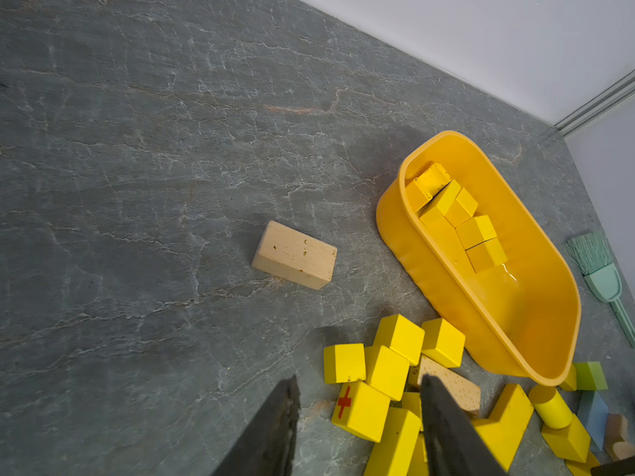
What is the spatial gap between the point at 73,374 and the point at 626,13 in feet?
2.78

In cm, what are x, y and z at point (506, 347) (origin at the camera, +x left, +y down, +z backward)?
(-16.0, 8.7, -22.1)

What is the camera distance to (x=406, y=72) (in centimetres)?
43.0

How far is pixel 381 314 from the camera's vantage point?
10.38 inches

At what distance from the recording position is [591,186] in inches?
21.99

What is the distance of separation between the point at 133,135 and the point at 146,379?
0.17m

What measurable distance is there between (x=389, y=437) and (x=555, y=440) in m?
0.22

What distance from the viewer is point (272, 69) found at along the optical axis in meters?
0.32

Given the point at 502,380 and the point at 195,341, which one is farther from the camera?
the point at 502,380

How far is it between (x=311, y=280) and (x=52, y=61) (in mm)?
252

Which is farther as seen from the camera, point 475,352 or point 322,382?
point 475,352

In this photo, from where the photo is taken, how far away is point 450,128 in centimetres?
42.4

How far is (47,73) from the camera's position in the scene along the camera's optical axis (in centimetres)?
23.7

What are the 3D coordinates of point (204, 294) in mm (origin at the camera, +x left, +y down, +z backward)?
(80, 38, -219)

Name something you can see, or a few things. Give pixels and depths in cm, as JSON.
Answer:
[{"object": "red cross", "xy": [344, 402], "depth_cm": 21.1}]

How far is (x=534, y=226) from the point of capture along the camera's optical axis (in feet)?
0.97

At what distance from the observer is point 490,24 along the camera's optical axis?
1.419 feet

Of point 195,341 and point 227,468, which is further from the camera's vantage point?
point 195,341
